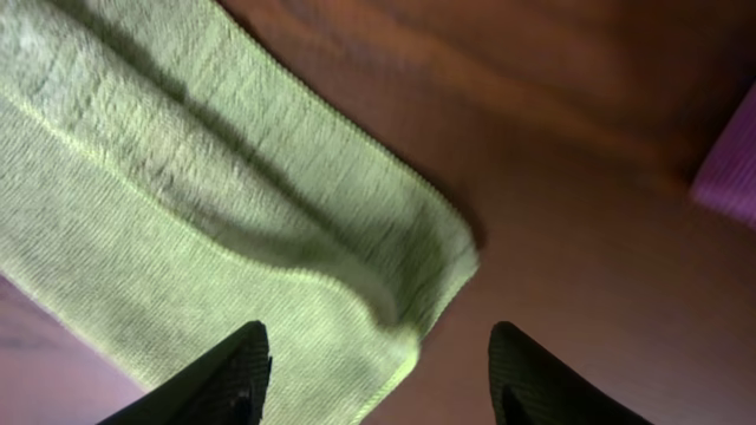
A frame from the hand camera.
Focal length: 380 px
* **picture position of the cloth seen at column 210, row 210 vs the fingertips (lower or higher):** higher
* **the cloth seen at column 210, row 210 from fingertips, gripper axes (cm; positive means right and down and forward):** -6.8, -0.6, 7.1
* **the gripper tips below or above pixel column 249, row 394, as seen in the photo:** above
